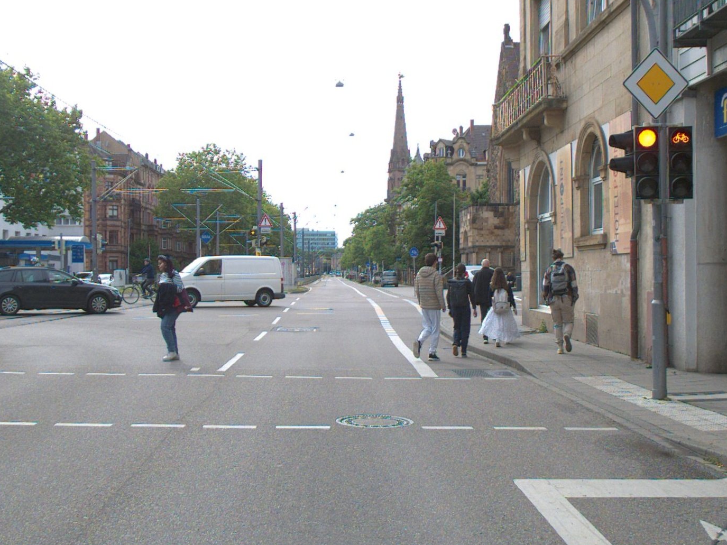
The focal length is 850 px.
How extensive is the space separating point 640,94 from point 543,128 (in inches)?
383

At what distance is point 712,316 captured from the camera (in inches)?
481

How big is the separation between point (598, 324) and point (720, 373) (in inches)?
159

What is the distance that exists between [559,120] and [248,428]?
39.2ft

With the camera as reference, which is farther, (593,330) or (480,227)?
(480,227)

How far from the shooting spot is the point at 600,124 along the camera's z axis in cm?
1551

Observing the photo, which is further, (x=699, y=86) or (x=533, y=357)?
(x=533, y=357)

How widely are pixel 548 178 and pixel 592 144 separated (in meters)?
4.24

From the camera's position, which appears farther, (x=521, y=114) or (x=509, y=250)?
(x=509, y=250)

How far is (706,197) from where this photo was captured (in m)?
12.2

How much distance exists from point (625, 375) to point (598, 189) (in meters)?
5.52

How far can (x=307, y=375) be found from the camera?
12.3 m

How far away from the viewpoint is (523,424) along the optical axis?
27.5 feet

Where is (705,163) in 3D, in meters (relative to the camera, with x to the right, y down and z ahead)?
(4.89, -1.49, 12.26)

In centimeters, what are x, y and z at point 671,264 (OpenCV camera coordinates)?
(461, -12, 1286)

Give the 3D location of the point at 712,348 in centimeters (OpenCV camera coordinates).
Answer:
(496, 103, 1222)

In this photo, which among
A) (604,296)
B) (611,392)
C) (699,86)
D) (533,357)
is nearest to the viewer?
(611,392)

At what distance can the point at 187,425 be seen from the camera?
8082 millimetres

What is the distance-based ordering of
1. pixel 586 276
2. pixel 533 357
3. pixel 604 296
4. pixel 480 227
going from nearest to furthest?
pixel 533 357 < pixel 604 296 < pixel 586 276 < pixel 480 227

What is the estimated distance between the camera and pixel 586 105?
53.8ft

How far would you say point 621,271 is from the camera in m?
14.6

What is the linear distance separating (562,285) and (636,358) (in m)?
1.71

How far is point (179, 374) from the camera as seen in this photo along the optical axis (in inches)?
475
